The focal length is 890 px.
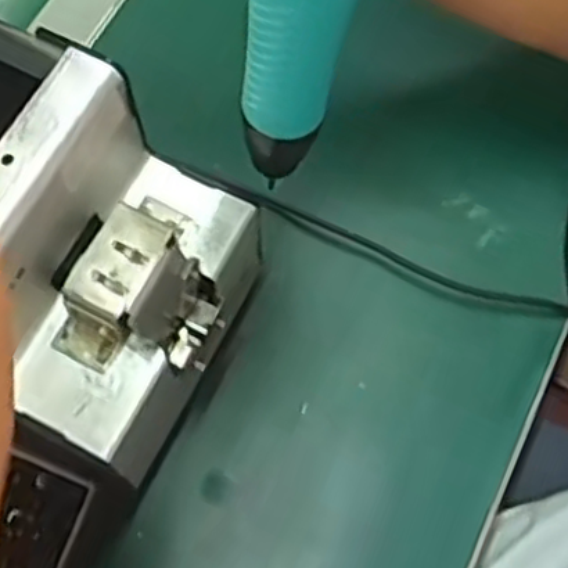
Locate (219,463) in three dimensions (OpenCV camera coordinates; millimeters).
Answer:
(-31, 81, 415)

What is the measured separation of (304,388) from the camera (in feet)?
1.403

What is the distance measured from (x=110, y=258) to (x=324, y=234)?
0.143 metres

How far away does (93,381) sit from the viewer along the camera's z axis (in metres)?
0.349

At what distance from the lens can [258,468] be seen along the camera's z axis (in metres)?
0.416

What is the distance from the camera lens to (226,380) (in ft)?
1.408

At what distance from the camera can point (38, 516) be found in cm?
39.1

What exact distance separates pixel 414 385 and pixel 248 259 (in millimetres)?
99

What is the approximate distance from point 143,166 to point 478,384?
189 mm

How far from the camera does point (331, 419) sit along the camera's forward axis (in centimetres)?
42.4

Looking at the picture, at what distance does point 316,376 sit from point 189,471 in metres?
0.074

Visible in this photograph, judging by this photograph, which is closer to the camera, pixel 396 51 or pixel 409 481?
pixel 409 481

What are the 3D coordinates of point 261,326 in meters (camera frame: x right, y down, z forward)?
(-0.012, 0.020, 0.440)

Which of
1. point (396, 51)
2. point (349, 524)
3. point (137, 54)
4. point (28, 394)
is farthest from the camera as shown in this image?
point (396, 51)

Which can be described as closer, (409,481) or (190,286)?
(190,286)

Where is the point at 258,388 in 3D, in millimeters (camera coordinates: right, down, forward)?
(-13, 49, 427)

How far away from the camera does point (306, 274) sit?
44.8cm

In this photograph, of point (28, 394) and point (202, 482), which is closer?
point (28, 394)

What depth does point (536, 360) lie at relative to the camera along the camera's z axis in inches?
17.16

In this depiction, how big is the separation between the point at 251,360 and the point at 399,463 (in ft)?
0.272

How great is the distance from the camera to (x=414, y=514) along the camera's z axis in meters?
0.412

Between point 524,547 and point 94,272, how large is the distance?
33.0 centimetres

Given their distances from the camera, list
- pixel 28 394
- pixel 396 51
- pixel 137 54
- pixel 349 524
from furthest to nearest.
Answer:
pixel 396 51, pixel 137 54, pixel 349 524, pixel 28 394
